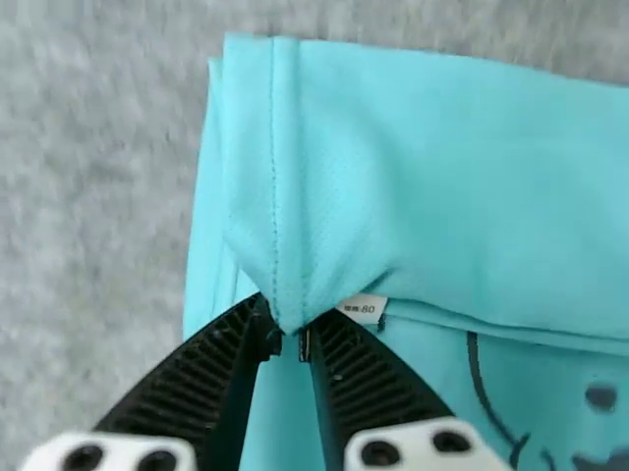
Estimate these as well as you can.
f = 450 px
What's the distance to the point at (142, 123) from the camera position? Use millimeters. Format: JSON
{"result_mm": 142}
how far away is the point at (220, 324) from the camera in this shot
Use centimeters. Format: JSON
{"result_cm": 11}
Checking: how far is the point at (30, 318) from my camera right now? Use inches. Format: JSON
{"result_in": 6}
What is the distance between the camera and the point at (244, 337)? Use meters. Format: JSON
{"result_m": 0.11}
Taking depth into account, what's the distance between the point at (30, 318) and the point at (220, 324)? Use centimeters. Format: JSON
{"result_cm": 8}
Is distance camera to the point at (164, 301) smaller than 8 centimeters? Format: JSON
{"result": false}
